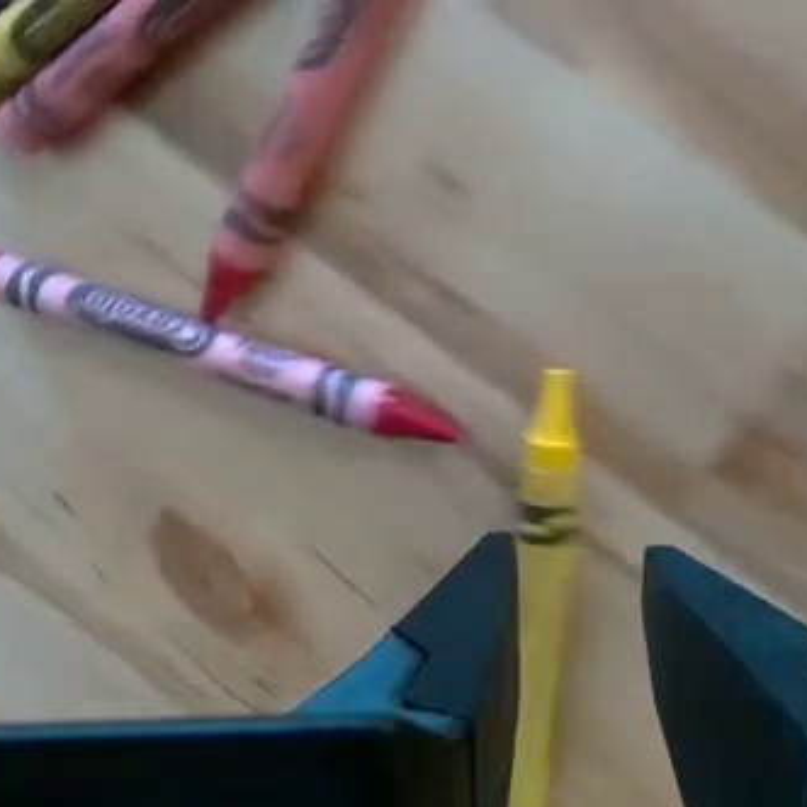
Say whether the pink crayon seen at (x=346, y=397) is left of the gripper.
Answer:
yes
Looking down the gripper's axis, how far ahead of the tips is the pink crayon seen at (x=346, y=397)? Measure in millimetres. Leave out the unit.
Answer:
24
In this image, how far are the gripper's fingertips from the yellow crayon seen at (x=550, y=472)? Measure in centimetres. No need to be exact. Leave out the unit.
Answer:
2
